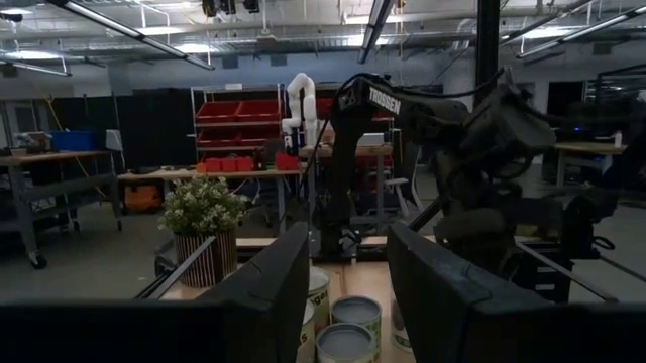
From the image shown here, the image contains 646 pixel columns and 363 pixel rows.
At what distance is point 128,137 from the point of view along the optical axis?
409.0 centimetres

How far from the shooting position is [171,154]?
4.12 m

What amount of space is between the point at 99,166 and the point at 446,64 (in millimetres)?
4945

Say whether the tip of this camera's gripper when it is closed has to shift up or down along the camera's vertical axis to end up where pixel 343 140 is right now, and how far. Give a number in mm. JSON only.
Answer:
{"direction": "up", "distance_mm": 109}

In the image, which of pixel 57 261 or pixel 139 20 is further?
pixel 139 20

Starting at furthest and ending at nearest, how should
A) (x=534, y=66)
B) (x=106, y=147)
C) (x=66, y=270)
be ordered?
(x=534, y=66) → (x=106, y=147) → (x=66, y=270)

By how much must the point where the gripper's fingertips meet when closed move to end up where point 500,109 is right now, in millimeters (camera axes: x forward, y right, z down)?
(216, 165, -95)

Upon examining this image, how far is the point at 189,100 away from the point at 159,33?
1.07m

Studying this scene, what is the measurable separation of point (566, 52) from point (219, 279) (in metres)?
6.13

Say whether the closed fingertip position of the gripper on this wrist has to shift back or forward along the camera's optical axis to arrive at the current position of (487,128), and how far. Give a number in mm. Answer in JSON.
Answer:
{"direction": "forward", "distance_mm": 223}

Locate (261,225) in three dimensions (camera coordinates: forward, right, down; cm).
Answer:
(347.9, -67.5, 43.0)

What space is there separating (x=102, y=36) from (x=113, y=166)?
211.7 cm

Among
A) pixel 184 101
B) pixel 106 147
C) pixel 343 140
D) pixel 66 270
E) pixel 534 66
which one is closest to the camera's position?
pixel 343 140

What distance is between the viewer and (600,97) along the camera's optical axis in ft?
15.64

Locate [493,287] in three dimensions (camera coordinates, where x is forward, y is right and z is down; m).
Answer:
(0.064, 0.033, 0.020)

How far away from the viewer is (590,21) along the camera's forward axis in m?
4.33

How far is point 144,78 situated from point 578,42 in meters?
6.70

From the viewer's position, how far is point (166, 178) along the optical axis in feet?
10.55

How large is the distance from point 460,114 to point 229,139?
3.48 meters

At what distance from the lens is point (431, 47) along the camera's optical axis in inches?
199.85

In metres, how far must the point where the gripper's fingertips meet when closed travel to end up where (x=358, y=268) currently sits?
0.68

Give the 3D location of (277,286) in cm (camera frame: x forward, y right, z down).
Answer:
(6.4, -0.9, 2.0)

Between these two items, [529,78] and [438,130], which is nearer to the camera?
[438,130]

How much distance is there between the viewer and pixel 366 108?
592mm

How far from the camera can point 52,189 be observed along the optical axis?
3215 millimetres

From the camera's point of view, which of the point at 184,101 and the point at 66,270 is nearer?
the point at 66,270

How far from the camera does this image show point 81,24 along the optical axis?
421.9 cm
